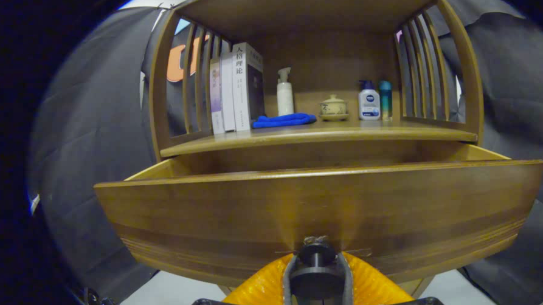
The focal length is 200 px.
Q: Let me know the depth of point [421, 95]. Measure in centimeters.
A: 35.3
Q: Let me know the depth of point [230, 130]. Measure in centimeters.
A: 48.7
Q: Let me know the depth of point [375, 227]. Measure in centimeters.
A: 11.6
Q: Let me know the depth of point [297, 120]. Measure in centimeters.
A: 44.1
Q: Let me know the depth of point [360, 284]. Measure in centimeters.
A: 7.7
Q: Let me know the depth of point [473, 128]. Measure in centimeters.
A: 17.6
